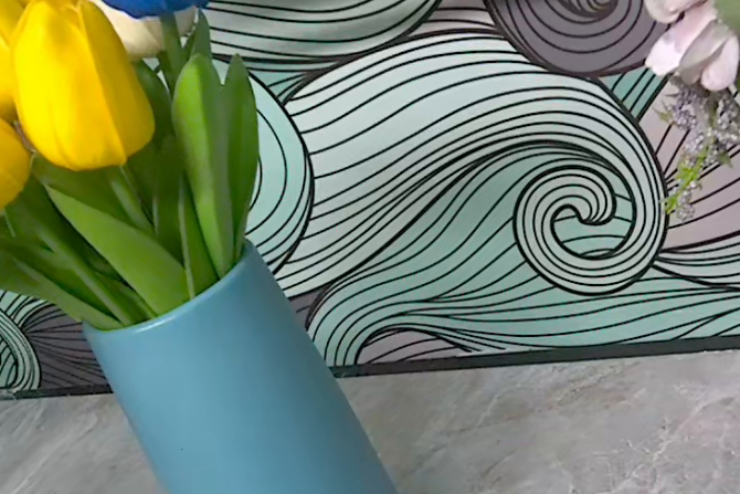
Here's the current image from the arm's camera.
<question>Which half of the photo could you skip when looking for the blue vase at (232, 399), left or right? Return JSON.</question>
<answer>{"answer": "right"}</answer>
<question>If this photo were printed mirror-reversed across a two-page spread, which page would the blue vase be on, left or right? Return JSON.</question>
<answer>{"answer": "right"}</answer>
